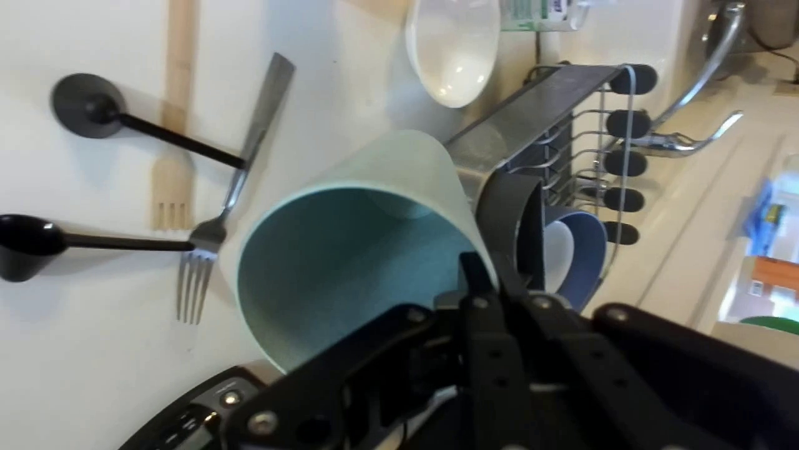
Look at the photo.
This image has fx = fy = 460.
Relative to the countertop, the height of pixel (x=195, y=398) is 19 mm.
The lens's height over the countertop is 312 mm.
